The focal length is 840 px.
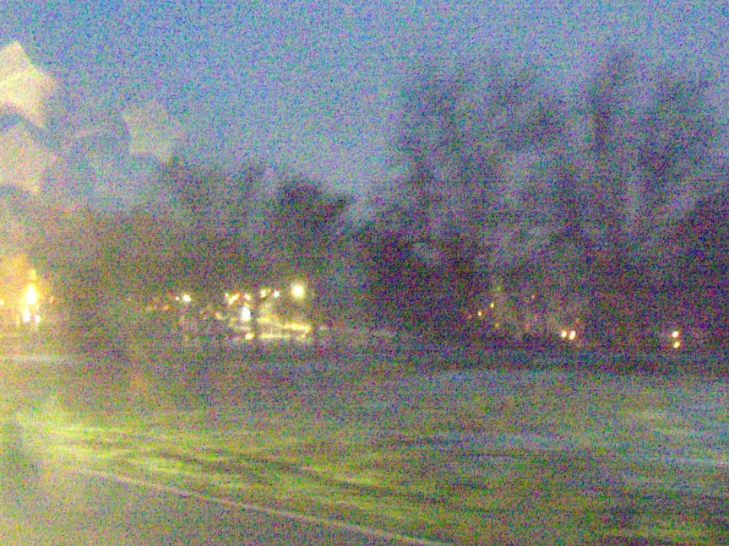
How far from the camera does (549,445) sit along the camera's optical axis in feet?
27.9

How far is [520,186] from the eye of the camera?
25284 mm

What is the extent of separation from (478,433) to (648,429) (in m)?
1.92

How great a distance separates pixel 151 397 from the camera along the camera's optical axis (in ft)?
56.4

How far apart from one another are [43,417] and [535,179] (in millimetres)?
18124

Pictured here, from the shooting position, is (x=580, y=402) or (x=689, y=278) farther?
(x=689, y=278)

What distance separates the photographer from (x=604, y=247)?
86.7ft

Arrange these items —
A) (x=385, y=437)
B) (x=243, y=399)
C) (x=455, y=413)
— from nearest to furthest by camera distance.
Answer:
(x=385, y=437) < (x=455, y=413) < (x=243, y=399)

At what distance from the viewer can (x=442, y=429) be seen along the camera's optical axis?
10344 millimetres

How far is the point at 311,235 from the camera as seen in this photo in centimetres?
3566

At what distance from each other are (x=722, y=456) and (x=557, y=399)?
464cm

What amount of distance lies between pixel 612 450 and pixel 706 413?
315 centimetres

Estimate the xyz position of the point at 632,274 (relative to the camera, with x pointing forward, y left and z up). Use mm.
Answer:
(26859, -8655, -45)

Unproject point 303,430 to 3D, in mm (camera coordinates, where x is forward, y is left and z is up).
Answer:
(10299, 730, -1883)

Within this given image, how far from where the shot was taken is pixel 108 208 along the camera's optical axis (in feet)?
181

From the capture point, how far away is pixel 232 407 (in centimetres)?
1445

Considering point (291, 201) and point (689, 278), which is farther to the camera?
point (291, 201)

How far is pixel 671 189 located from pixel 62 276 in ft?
122

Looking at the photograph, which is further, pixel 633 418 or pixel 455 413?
pixel 455 413

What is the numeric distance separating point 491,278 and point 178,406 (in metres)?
13.5

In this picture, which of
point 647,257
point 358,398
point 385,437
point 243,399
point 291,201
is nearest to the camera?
point 385,437

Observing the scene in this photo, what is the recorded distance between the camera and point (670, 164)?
26346 mm

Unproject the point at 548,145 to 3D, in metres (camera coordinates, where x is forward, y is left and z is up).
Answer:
(29.40, -6.46, 4.34)
